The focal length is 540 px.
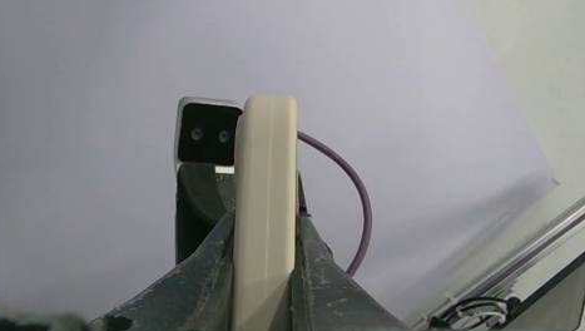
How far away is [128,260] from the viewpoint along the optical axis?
0.831 m

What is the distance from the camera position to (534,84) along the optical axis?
993 mm

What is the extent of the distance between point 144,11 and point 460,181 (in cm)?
59.3

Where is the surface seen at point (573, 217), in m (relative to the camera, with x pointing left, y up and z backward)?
(-0.456, -0.085, -0.874)

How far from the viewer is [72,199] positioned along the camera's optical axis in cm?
81.7

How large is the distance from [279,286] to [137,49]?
2.577 ft

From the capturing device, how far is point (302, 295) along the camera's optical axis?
89 mm

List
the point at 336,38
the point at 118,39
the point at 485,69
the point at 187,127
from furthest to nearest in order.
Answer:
the point at 485,69
the point at 336,38
the point at 118,39
the point at 187,127

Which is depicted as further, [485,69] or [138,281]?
[485,69]

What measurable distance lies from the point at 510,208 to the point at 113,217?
0.679 meters

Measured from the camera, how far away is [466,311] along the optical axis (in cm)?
78.6

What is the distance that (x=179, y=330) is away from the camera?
0.073 m

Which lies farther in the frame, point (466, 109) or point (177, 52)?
point (466, 109)

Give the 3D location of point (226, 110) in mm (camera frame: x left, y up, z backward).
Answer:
(44, 36, -360)

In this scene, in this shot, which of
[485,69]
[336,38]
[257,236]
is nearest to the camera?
[257,236]

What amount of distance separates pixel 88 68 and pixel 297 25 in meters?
0.332

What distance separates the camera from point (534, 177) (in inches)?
38.46

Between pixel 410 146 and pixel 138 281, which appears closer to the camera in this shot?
pixel 138 281

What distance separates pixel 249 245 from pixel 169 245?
764 millimetres

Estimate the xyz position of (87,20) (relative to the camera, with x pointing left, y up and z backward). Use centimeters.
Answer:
(31.0, 21.9, -81.4)

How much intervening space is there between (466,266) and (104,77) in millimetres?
681

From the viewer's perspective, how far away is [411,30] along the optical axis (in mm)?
913

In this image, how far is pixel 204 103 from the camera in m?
0.359
